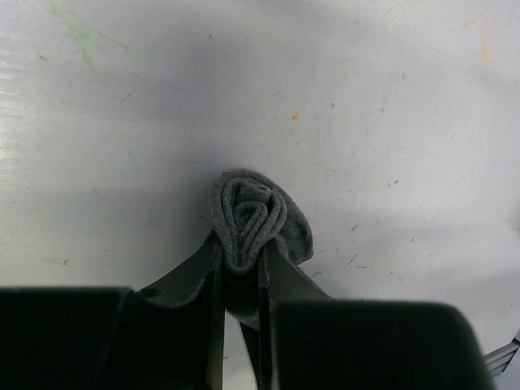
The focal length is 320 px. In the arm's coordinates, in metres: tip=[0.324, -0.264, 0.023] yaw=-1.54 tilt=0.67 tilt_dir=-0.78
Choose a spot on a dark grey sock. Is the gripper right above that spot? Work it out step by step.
Dark grey sock: pixel (253, 213)
Where the gripper would land: (233, 221)
Gap right in the picture ≈ 0.001 m
Gap up in the picture ≈ 0.014 m
Picture right, in the arm's axes = (cos(yaw), sin(yaw)) = (cos(-1.54), sin(-1.54)) = (0.031, -1.000)
Picture up, in the arm's axes = (-sin(yaw), cos(yaw)) = (1.000, 0.031)
Move = gap right · picture right + gap up · picture up = 0.001 · (0.031, -1.000) + 0.014 · (1.000, 0.031) = (0.014, -0.001) m
Goal = tip + move = (0.324, -0.264) + (0.014, -0.001) = (0.338, -0.265) m
Length of the move = √(0.014² + (-0.001)²) = 0.014 m
Lined up (within 0.02 m)? 0.014 < 0.02, so yes
